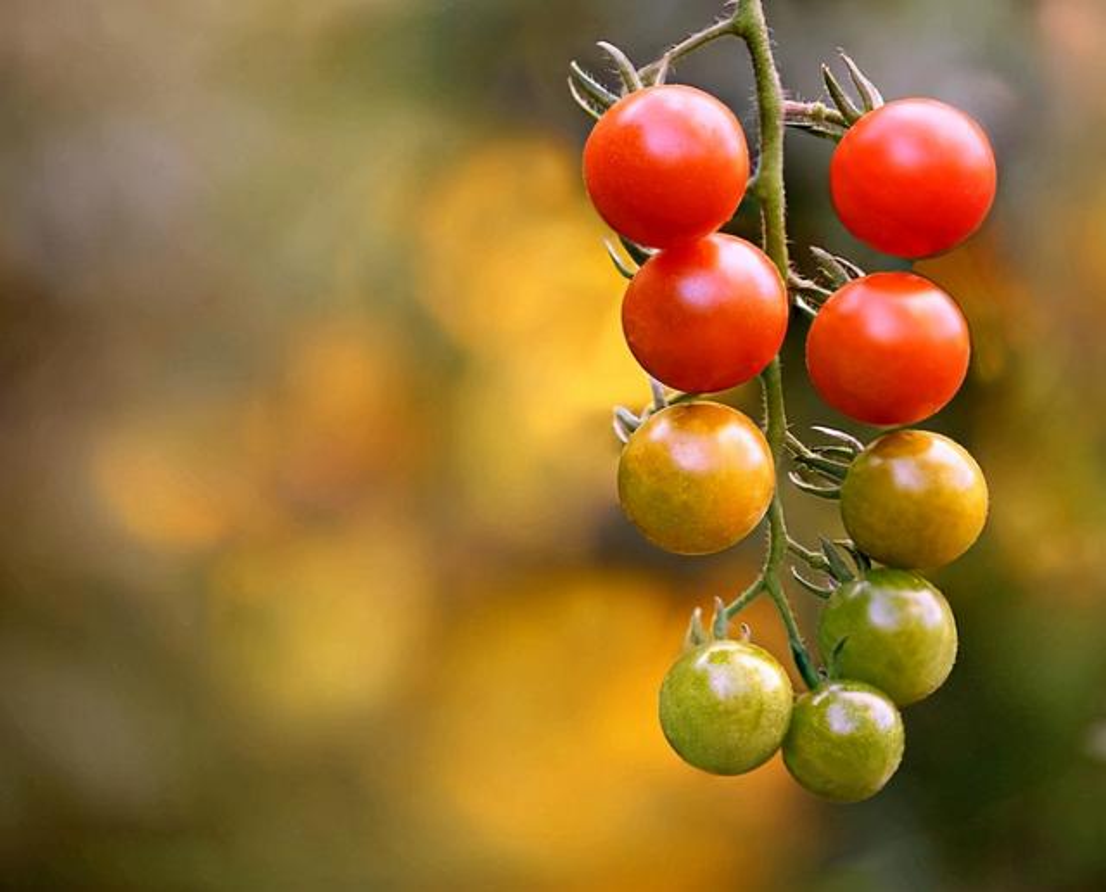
the cluster of tomatoes max extent (m): 0.115
the red tomato at 913,178 observed depth (m): 0.348
the tomato at 666,165 physical width (m): 0.026
the yellow-green tomato at 697,477 width (real) (m): 0.026
the red tomato at 913,178 width, estimated (m): 0.027
the cluster of tomatoes depth value (m): 0.356
